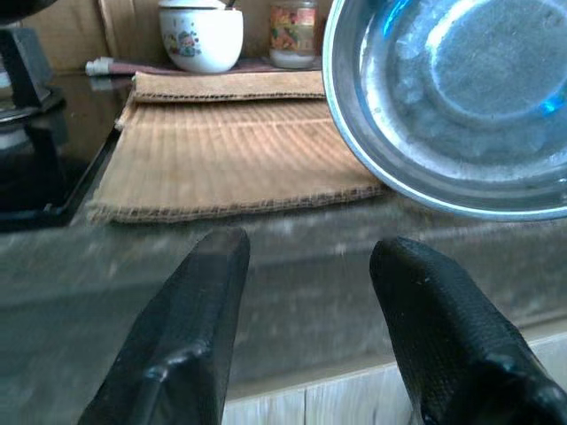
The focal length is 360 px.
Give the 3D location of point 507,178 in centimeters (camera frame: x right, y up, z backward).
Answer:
(11.2, 1.8, -18.4)

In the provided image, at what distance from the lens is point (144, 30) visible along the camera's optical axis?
22.93 inches

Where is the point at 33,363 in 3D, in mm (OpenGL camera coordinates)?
(-104, -61, -148)

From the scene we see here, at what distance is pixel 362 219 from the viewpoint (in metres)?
0.18

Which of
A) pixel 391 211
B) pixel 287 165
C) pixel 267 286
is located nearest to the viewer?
pixel 267 286

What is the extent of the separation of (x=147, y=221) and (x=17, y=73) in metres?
0.25

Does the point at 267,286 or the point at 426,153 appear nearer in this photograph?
the point at 267,286

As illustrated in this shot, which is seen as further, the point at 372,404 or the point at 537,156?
the point at 372,404

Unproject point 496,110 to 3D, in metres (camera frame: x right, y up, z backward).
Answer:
(0.105, 0.052, -0.180)

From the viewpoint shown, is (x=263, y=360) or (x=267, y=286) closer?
(x=267, y=286)

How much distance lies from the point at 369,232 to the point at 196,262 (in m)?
0.11

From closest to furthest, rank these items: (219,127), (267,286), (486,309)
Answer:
(486,309), (267,286), (219,127)

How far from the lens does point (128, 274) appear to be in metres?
0.14

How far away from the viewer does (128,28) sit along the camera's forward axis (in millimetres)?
578

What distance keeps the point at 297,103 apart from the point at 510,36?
0.22m

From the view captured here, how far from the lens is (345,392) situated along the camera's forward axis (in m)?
0.22

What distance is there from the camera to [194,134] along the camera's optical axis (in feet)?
0.89

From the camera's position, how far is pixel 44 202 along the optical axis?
180 millimetres

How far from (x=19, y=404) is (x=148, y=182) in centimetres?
11.2

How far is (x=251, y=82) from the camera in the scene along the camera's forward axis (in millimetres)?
419

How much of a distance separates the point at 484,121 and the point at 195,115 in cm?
22.7

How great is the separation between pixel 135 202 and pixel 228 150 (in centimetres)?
9.2

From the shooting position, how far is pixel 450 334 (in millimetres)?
63
